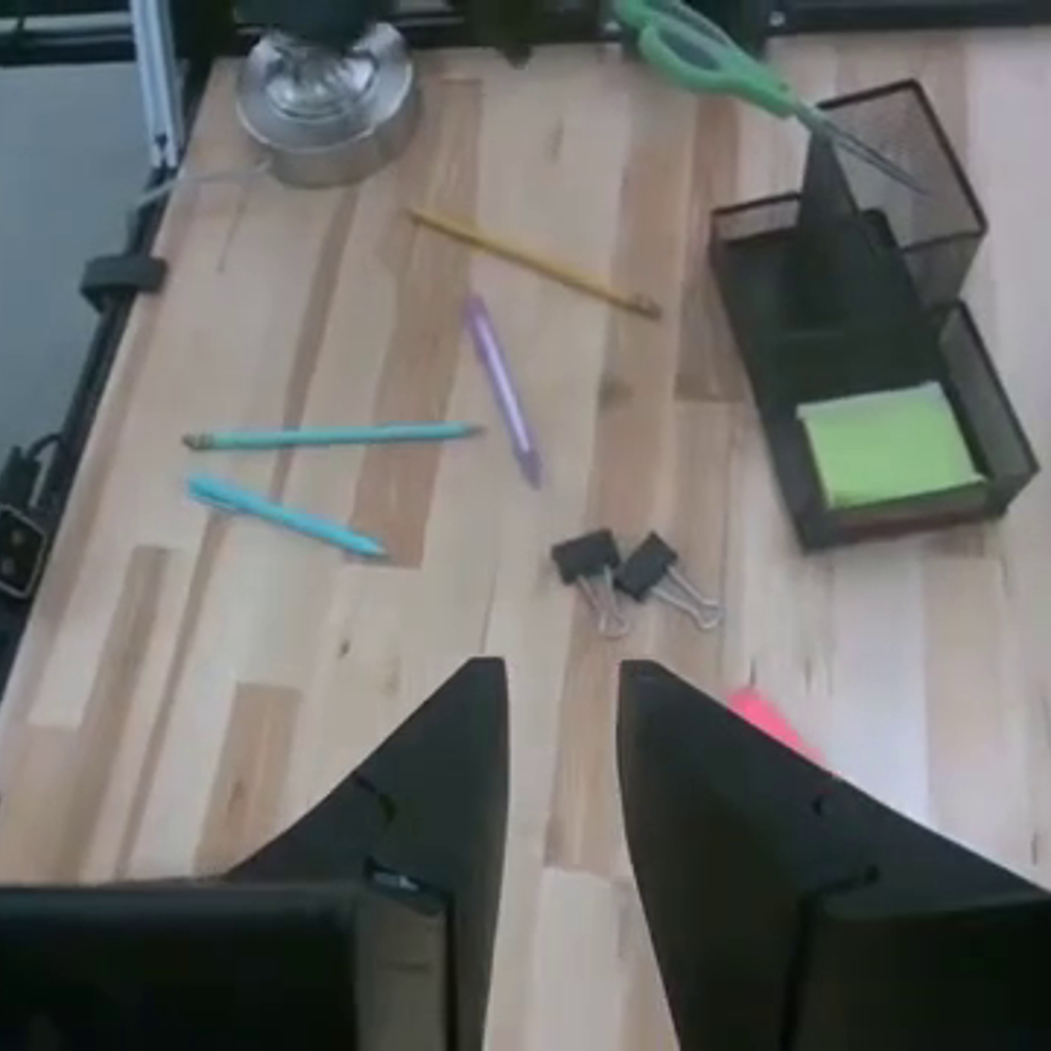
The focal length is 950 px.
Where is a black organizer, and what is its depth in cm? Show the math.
Position in the image: (842, 258)
Edge pixels: (818, 137), (929, 528)
Size in the image = sqrt((929 - 818)**2 + (528 - 137)**2) = 406 px
Actual size ~ 20.6 cm
Distance = focal length * actual size / size in the image = 950 * 20.6 / 406 = 48.2 cm
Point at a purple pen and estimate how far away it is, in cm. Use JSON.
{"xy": [474, 305], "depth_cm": 59.2}
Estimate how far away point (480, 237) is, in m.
0.611
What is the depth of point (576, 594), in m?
0.509
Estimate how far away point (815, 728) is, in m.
0.461
